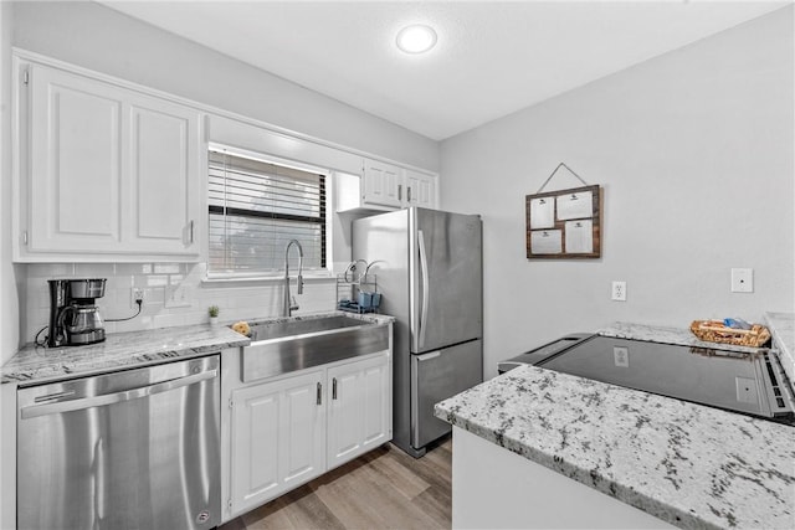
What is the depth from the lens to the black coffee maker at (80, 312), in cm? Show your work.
Edge pixels: (76, 278), (76, 345)
Actual size parallel to the image plane ≈ 29.5 cm
Size in the image = 345 − 278 = 67 px
Focal length ≈ 340 px
Depth = focal length × actual size ÷ size in the image = 340 × 29.5 ÷ 67 = 149.7 cm
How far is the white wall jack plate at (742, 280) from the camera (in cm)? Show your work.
Edge pixels: (742, 267), (742, 293)
Actual size parallel to the image plane ≈ 13.4 cm
Size in the image = 293 − 267 = 26 px
Depth = focal length × actual size ÷ size in the image = 340 × 13.4 ÷ 26 = 175.2 cm
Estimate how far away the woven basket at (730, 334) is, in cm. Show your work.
Edge pixels: (690, 330), (771, 337)
Actual size parallel to the image plane ≈ 35.9 cm
Size in the image = √((771 − 690)² + (337 − 330)²) = 81 px
Depth = focal length × actual size ÷ size in the image = 340 × 35.9 ÷ 81 = 150.7 cm
